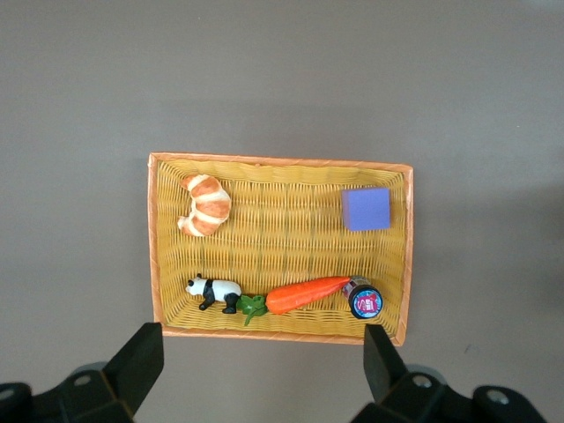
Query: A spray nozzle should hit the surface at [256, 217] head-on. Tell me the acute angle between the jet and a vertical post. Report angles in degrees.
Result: 0
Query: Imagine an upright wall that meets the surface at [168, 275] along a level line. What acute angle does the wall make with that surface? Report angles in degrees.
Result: 26
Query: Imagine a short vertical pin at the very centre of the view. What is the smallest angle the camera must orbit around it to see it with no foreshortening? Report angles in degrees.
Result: 85
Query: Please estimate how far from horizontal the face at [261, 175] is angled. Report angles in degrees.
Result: 62
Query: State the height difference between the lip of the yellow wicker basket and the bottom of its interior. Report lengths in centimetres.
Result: 6.2
